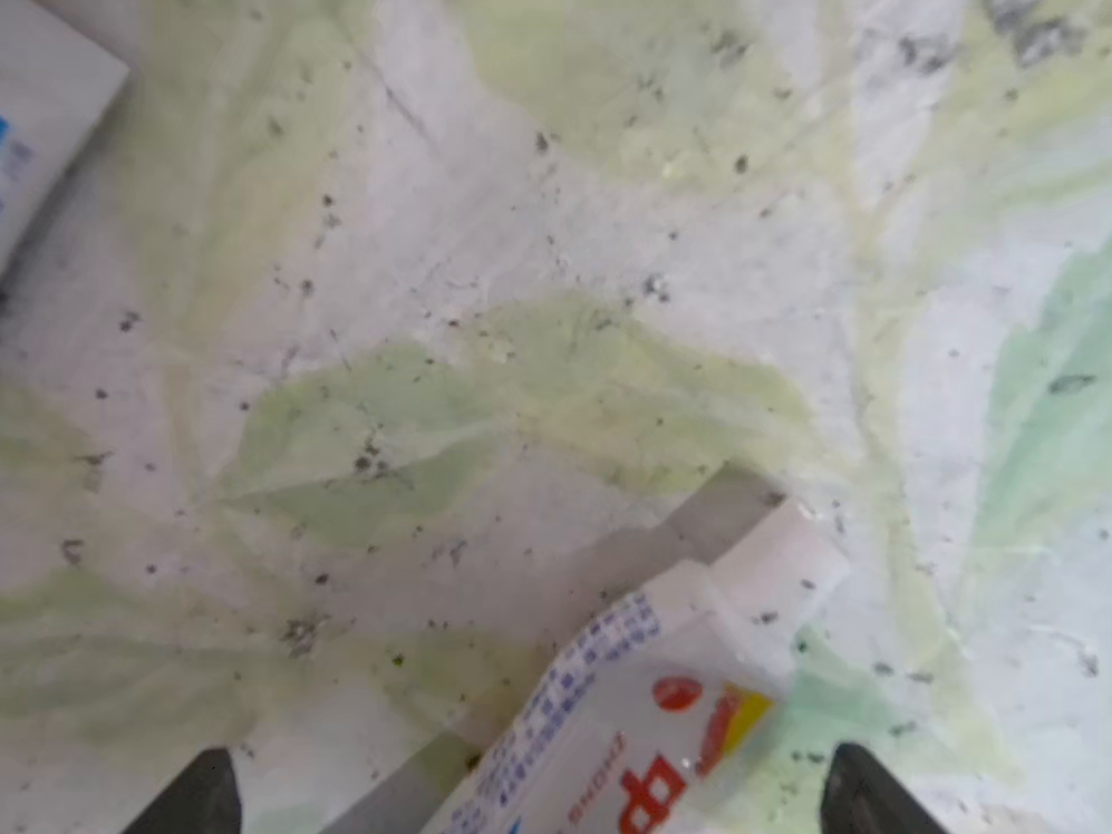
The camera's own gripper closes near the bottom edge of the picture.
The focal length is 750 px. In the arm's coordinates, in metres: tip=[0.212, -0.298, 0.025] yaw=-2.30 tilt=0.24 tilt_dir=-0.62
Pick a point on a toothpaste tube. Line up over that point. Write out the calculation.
Toothpaste tube: at (606, 766)
Going straight down, the gripper lands at: (541, 785)
Gap right in the picture ≈ 0.008 m
Gap up in the picture ≈ 0.003 m
Picture right, in the arm's axes = (cos(yaw), sin(yaw)) = (cos(-2.30), sin(-2.30)) = (-0.666, -0.746)
Picture up, in the arm's axes = (-sin(yaw), cos(yaw)) = (0.746, -0.666)
Move = gap right × picture right + gap up × picture up = 0.008 × (-0.666, -0.746) + 0.003 × (0.746, -0.666) = (-0.003, -0.008) m
Target = tip + move = (0.212, -0.298) + (-0.003, -0.008) = (0.209, -0.306) m
Distance to move = √((-0.003)² + (-0.008)²) = 0.009 m
Lined up to begin with (within 0.02 m)? 0.009 < 0.02, so yes
